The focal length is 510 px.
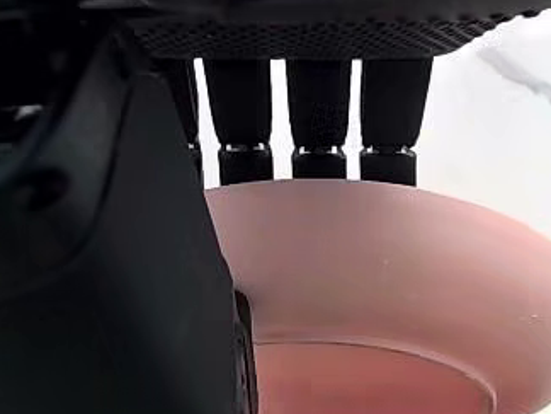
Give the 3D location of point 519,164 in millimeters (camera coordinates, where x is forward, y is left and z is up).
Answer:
(343, -168, 29)

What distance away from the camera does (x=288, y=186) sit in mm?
121

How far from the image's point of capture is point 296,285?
11.7 cm

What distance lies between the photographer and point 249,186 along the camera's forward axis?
0.124 m

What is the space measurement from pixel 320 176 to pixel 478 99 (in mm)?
245

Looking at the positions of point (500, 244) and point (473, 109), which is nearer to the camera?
point (500, 244)

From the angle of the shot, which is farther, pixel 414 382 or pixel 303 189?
pixel 414 382

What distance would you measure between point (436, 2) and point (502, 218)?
0.269ft

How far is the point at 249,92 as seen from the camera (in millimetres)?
129

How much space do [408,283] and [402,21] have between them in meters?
0.065

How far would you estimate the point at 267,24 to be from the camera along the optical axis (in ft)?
0.228

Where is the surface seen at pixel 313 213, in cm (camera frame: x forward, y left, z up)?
(11.8, -0.9, -0.1)

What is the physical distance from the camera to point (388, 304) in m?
0.115

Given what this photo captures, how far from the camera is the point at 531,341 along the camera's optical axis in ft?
0.413

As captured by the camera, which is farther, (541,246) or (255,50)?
(541,246)

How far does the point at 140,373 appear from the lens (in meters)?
0.064

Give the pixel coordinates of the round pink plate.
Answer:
(429, 310)

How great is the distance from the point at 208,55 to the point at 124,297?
0.147ft
